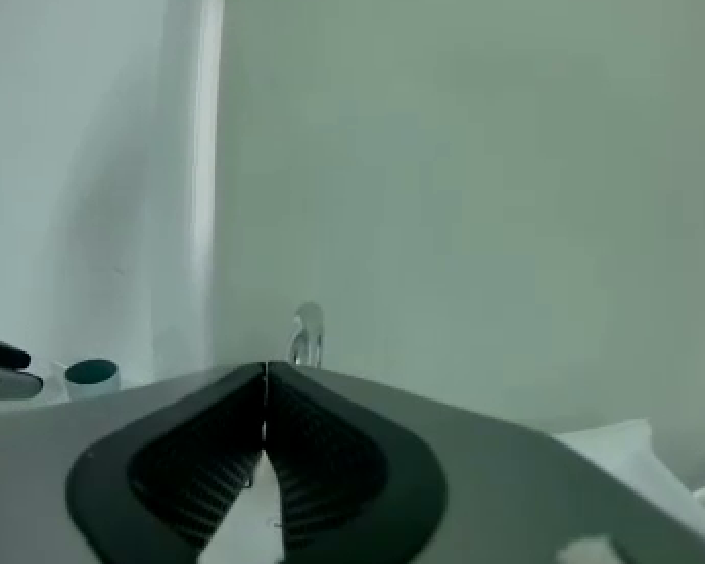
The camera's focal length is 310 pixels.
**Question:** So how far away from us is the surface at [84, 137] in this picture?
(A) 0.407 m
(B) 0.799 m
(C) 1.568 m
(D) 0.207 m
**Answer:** A

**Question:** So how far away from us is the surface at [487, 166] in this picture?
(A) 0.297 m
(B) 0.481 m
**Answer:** B

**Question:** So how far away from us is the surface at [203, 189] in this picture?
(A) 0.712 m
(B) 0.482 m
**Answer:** B

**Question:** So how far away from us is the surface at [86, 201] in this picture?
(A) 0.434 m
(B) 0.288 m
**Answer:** A

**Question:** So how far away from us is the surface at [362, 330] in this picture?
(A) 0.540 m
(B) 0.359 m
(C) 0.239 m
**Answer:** A

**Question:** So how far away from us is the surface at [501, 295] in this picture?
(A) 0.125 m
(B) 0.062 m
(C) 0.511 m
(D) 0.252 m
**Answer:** C

